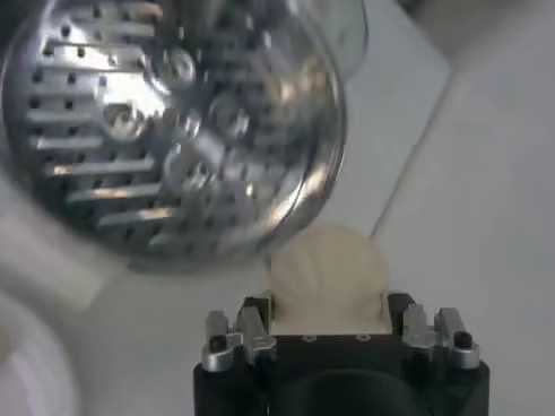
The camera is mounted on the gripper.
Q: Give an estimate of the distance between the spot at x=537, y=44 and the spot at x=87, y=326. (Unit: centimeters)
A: Close to 78.5 cm.
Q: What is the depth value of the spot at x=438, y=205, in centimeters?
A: Estimated at 51.4 cm.
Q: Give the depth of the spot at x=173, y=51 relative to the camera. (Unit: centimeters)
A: That's 38.1 cm.
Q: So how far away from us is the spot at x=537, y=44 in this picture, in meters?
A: 0.593 m, roughly.
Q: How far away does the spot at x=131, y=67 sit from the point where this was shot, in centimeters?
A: 36.3 cm from the camera.
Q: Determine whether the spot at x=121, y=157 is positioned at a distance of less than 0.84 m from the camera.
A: Yep
